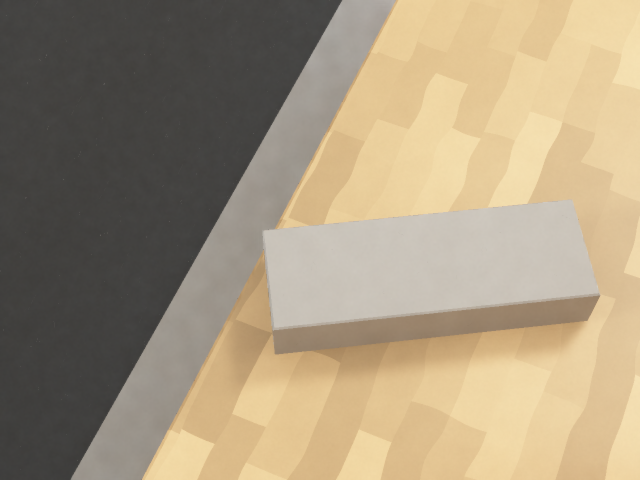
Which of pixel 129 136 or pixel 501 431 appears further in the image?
pixel 129 136

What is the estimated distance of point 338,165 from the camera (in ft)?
1.97

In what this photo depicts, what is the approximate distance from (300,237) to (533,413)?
149 mm

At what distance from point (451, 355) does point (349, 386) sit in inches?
2.22

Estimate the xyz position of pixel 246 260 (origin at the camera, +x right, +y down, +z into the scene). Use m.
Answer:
(-0.110, 0.031, 1.534)

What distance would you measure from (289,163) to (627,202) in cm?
106.6

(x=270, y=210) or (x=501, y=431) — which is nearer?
(x=501, y=431)

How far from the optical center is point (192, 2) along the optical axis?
47.01 inches

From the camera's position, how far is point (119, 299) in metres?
1.30

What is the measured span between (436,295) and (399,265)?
2.5cm

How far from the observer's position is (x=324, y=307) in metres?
0.52

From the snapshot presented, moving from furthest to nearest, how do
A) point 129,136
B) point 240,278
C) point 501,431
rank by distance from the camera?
1. point 240,278
2. point 129,136
3. point 501,431

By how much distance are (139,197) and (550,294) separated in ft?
2.64

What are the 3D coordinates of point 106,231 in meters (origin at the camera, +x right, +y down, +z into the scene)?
(-0.247, -0.010, 1.190)

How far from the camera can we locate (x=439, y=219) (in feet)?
1.79

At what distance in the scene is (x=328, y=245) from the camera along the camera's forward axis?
0.54 m

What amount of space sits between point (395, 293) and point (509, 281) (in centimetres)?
5.9

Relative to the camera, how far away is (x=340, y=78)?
1715mm

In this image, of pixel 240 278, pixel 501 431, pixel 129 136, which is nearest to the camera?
pixel 501 431

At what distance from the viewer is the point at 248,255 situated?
5.048 feet

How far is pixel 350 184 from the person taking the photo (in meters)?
0.59

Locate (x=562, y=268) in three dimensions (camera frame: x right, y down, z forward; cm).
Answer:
(12.5, 1.5, 53.0)

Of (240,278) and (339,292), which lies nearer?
(339,292)
